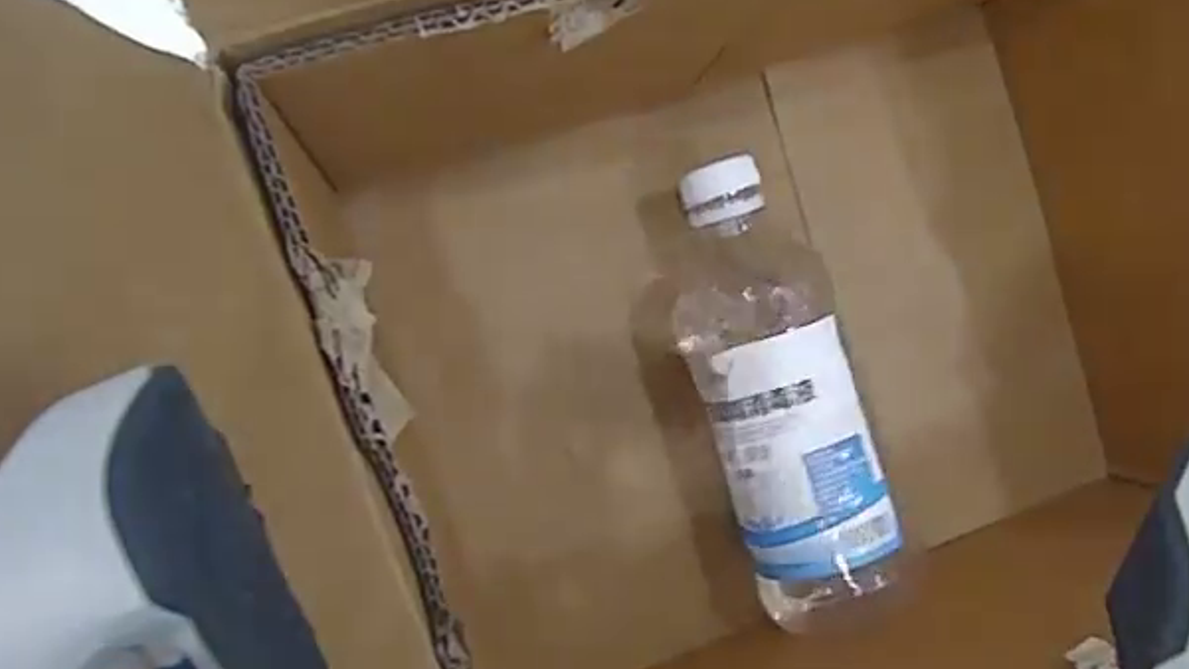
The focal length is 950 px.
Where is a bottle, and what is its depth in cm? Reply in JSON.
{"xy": [758, 335], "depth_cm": 34.8}
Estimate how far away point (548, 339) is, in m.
0.380
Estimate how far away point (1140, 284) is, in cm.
38.0
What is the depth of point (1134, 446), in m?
0.415
